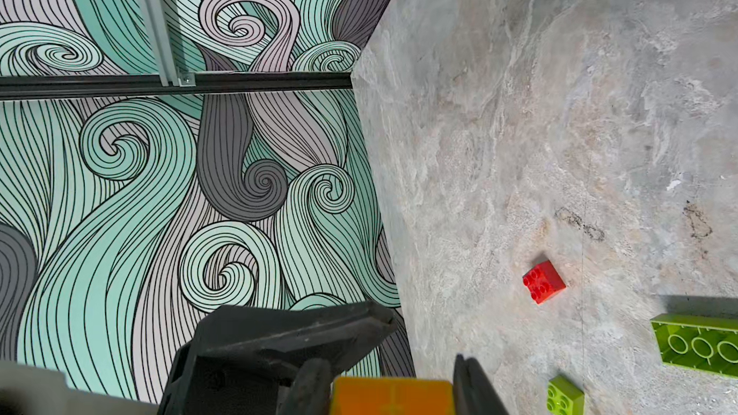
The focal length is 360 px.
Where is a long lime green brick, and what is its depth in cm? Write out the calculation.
Position in the image: (724, 346)
Opposite edges: (712, 372), (716, 318)
Size in pixels = √((716 − 712)² + (372 − 318)²) = 54 px
Real size ≈ 3.7 cm
Distance from the camera = focal length × real size / size in pixels = 360 × 3.7 / 54 = 24.7 cm
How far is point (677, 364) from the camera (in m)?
0.28
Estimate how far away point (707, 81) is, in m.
0.26
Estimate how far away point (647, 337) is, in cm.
31.6
